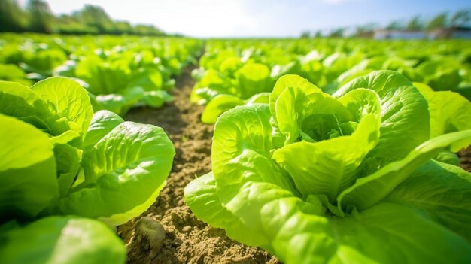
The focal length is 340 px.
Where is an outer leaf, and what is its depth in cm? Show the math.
Location: (123, 174)
Edges: (82, 215), (163, 132)
Size in pixels = sqrt((163 - 82)**2 + (215 - 132)**2) = 116 px
Actual size ~ 12.9 cm
Depth = focal length * actual size / size in pixels = 340 * 12.9 / 116 = 37.8 cm
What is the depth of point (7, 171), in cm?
31.2
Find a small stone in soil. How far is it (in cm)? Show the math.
Location: (150, 235)
Edges: (142, 217), (156, 254)
Size in pixels = sqrt((156 - 142)**2 + (254 - 217)**2) = 40 px
Actual size ~ 5.4 cm
Depth = focal length * actual size / size in pixels = 340 * 5.4 / 40 = 45.9 cm
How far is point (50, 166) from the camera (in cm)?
32.8
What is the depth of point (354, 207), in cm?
38.8
